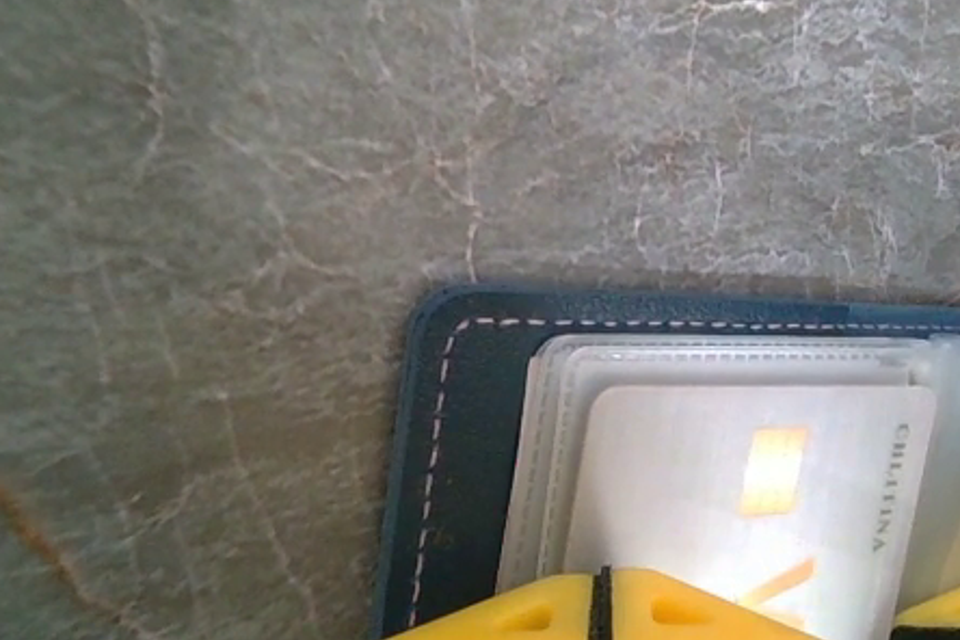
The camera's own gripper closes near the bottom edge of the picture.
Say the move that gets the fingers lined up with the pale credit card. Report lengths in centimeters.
Right 2.2 cm, then up 0.4 cm

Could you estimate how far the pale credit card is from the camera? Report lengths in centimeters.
10.5 cm

